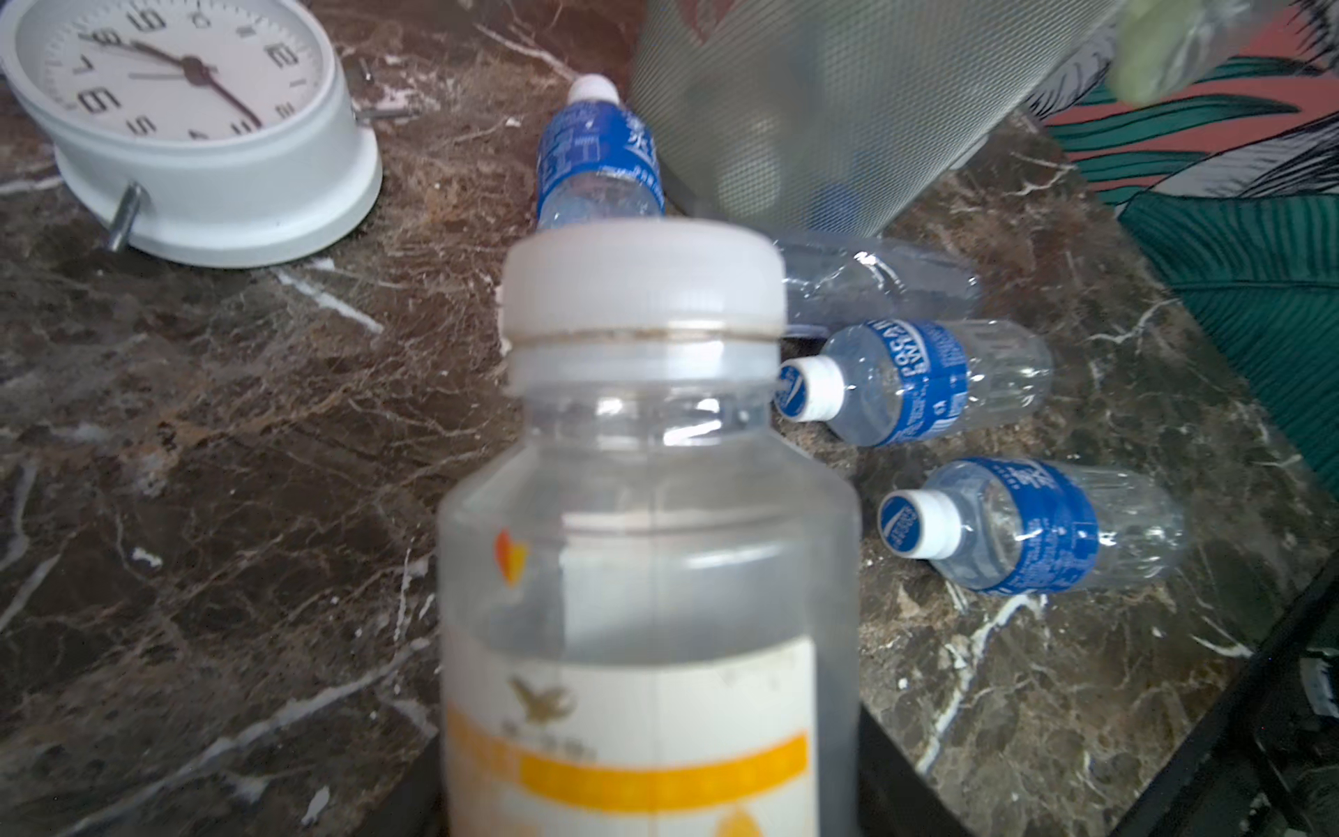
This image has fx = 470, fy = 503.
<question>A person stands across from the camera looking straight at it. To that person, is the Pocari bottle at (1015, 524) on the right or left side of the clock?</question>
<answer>left</answer>
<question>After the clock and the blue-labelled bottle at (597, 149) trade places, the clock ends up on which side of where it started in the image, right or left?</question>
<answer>right</answer>
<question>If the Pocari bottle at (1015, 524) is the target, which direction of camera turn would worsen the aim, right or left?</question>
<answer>left</answer>
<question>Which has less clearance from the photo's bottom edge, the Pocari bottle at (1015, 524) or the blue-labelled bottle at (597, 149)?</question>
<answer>the Pocari bottle</answer>
